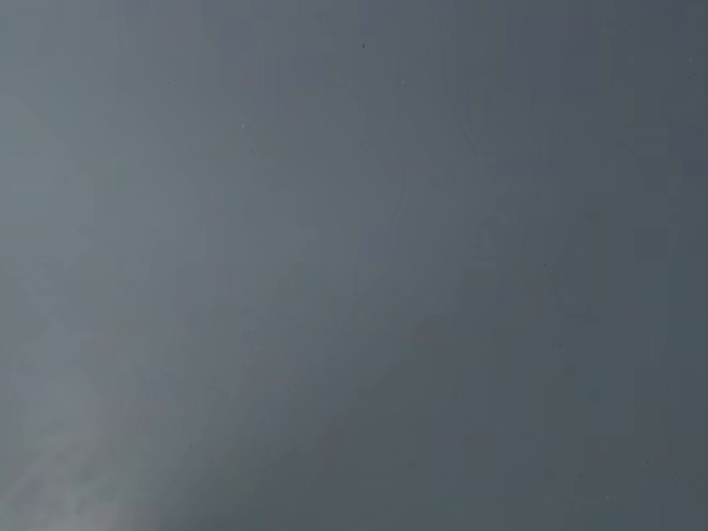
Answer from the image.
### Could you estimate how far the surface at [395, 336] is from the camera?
About 68 mm

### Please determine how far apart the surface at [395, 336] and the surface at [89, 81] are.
About 33 mm

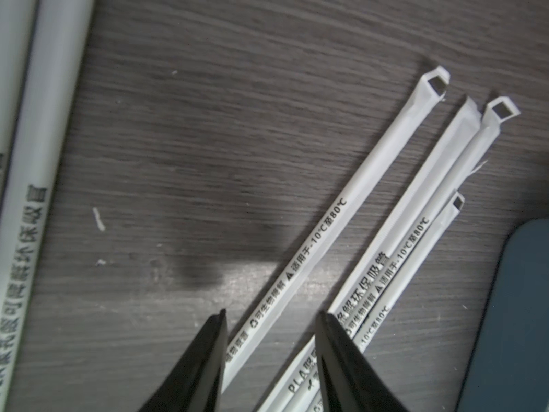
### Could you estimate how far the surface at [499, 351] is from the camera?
About 153 mm

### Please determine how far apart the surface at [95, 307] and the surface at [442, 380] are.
About 225 mm

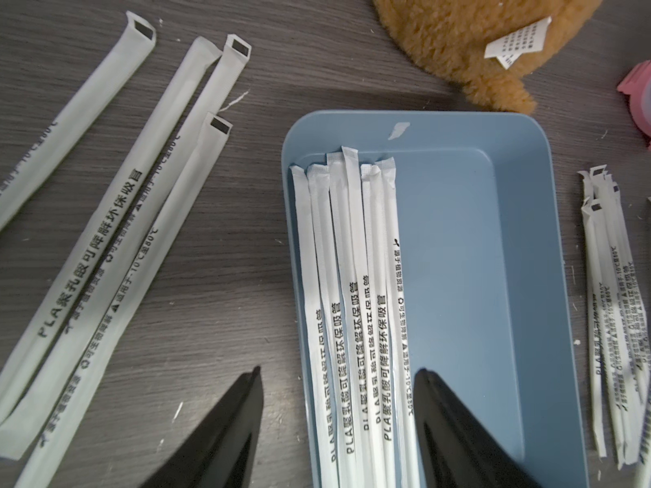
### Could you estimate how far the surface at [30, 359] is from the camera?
About 140 mm

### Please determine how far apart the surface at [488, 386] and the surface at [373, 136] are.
About 194 mm

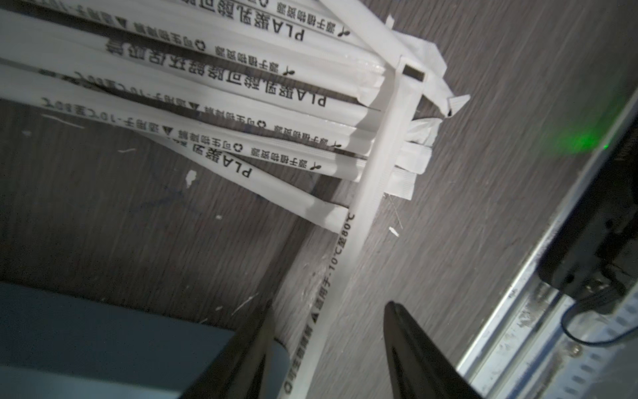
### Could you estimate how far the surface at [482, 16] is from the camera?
About 113 mm

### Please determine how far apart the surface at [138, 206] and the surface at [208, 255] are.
About 40 mm

